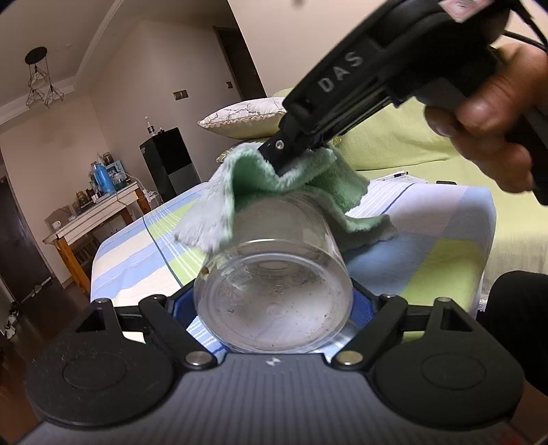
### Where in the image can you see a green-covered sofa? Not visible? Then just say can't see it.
(411, 144)

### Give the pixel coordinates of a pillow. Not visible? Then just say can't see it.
(247, 114)

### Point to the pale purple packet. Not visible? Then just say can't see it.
can't see it

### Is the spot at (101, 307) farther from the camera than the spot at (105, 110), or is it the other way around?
the spot at (105, 110)

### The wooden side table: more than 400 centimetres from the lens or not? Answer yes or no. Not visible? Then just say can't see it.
no

